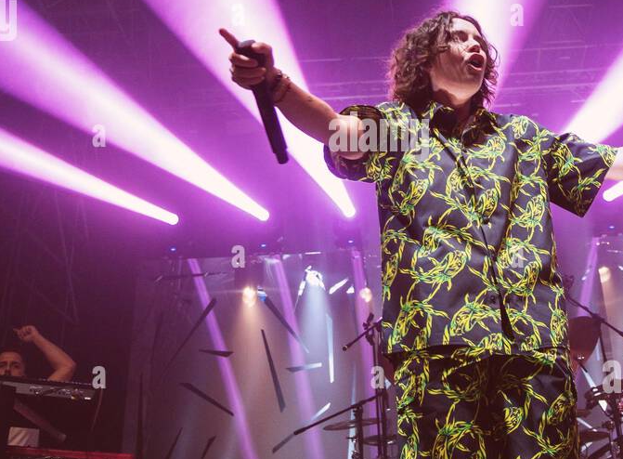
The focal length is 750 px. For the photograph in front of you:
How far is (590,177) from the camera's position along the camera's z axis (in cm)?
192

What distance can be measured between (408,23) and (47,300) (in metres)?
4.61

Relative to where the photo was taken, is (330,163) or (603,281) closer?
(330,163)

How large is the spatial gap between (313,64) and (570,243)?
386 cm

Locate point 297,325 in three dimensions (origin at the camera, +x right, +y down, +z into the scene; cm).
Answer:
(-15, 114, 915)

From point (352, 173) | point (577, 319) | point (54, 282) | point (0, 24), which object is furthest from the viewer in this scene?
point (54, 282)

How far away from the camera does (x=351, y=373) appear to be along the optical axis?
29.2 feet

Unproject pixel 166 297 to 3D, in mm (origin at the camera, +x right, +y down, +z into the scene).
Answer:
(-1742, 818, 9434)

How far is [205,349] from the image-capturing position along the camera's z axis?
917 cm

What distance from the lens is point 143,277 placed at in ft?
31.4

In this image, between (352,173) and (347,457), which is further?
(347,457)

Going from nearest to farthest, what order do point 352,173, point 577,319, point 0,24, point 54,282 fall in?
point 352,173, point 577,319, point 0,24, point 54,282

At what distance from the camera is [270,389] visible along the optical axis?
29.2ft

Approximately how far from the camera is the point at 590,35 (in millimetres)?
8094

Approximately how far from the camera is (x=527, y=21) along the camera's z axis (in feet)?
25.5

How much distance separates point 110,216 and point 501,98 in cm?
498

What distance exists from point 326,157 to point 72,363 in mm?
5299

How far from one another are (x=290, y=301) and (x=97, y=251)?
2.28 meters

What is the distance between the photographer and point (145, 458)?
348 inches

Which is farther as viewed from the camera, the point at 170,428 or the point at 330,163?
the point at 170,428

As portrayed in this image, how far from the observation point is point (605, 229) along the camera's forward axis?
919cm

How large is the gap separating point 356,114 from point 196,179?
771cm

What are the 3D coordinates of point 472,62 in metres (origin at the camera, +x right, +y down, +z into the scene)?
(0.43, -0.44, 1.95)
